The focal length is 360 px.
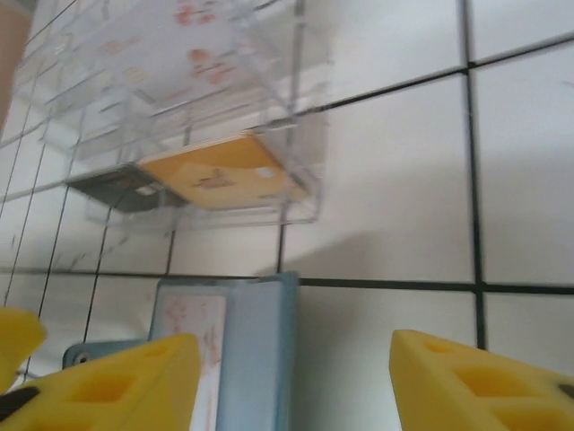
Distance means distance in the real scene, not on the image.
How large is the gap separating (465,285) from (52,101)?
0.55m

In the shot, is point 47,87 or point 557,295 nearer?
point 557,295

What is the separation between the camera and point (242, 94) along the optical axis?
0.25 metres

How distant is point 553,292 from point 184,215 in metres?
0.22

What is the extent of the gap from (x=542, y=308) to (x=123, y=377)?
5.40 inches

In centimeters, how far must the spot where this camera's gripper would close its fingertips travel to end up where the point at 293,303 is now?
5.2

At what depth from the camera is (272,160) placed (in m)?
0.17

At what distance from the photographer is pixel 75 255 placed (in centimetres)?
34.1

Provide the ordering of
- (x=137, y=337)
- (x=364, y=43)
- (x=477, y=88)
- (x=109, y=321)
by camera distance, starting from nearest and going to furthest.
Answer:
(x=477, y=88), (x=364, y=43), (x=137, y=337), (x=109, y=321)

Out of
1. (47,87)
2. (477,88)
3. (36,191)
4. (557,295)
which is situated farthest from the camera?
(47,87)

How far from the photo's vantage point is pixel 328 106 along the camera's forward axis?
0.668 feet

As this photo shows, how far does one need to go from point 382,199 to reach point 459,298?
0.06m

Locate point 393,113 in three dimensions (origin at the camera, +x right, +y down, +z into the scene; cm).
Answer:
(5.4, -5.3, 17.9)

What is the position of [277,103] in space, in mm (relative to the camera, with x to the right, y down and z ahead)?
(-6, -74, 227)

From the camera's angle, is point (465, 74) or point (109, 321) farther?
point (109, 321)

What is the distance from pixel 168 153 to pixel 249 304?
0.298 ft

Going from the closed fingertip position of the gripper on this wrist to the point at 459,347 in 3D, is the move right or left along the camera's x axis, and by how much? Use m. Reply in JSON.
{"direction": "right", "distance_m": 0.036}

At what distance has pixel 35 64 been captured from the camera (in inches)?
22.41

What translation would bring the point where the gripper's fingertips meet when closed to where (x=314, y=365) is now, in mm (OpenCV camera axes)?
(11, 37, 80)

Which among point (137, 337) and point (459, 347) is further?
point (137, 337)

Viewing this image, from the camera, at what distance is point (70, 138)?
0.41m

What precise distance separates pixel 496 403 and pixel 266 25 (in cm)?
26.2

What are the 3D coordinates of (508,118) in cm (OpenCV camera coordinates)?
(9.3, -4.2, 14.7)

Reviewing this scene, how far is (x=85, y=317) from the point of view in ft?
1.00

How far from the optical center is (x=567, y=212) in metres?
0.13

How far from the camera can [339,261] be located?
17.8 cm

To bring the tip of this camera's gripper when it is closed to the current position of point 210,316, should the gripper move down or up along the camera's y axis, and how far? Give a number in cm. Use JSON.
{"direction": "down", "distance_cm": 2.1}
